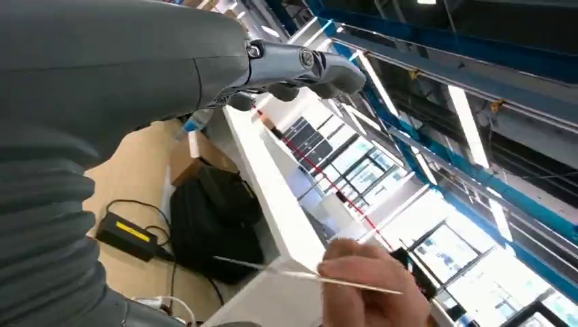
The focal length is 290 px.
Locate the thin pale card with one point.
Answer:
(306, 275)

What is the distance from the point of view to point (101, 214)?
54.1 cm

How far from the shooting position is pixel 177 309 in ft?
1.712
